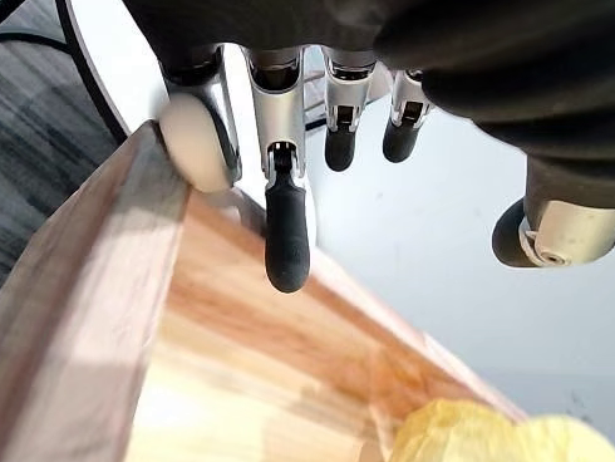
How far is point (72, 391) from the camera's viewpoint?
86 mm

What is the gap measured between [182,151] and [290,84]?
36mm

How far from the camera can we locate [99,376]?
0.292 ft

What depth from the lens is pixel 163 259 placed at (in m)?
0.10

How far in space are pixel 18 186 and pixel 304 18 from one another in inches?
36.40

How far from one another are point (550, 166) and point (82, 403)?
111mm

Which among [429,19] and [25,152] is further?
[25,152]

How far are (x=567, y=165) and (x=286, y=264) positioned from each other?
0.07 m

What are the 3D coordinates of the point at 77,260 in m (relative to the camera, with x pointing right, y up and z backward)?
(-0.060, -0.008, -0.101)

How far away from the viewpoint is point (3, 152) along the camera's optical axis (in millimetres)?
794

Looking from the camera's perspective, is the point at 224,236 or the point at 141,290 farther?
the point at 224,236

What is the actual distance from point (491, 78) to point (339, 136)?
106 mm

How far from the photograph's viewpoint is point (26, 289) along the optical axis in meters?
0.13

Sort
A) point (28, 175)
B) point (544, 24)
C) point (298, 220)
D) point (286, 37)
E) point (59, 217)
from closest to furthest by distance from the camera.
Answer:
1. point (544, 24)
2. point (286, 37)
3. point (298, 220)
4. point (59, 217)
5. point (28, 175)

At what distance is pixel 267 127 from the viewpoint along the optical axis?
0.12 metres

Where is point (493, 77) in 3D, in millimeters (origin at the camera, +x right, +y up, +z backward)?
(28, 23, -57)

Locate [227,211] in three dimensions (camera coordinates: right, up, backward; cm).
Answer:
(-2.7, 0.6, -13.0)

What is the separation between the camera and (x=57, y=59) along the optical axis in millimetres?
948

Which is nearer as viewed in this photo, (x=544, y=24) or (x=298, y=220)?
(x=544, y=24)

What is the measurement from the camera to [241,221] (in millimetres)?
135

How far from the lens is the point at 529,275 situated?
2.172 ft

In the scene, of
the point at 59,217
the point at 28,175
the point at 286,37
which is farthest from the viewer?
the point at 28,175
